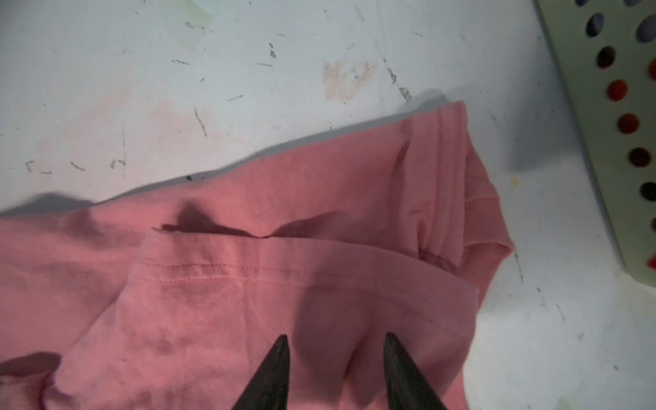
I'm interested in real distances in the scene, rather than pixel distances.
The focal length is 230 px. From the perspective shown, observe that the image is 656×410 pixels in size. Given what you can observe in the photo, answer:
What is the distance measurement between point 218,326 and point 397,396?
3.53 inches

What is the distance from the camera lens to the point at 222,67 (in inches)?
5.40

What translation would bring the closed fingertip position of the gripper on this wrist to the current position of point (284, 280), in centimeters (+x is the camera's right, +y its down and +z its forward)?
(-2.3, -1.9, 1.9)

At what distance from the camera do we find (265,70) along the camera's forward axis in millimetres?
136

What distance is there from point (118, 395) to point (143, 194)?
0.318ft

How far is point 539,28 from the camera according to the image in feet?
0.433

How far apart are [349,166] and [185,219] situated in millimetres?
92

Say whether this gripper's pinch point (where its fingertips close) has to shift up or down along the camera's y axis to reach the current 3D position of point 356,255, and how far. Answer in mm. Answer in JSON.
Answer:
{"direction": "up", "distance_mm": 31}

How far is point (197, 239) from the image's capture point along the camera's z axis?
0.380 ft

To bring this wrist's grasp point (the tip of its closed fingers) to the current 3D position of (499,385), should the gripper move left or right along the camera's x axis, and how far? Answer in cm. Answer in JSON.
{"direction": "right", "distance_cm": 9.0}

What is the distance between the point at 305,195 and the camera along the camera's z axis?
0.121 meters

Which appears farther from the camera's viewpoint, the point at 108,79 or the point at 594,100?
the point at 108,79

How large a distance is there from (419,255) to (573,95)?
4.69 inches

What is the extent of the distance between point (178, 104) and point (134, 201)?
58mm

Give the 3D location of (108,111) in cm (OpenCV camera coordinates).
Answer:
(-13.6, -5.8, 13.9)

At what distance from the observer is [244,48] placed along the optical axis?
137 mm

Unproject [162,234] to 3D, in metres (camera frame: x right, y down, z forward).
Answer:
(-0.085, 0.010, 0.115)

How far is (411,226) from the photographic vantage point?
111mm

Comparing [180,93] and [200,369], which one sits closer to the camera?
[200,369]

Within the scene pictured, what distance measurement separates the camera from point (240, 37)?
0.138 meters

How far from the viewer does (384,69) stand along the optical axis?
13.4cm

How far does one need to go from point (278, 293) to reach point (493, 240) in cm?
10.9

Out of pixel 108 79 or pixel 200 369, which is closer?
pixel 200 369

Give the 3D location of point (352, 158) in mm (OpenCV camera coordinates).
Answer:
(10, -26, 119)

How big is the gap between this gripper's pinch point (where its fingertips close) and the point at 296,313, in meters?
0.025
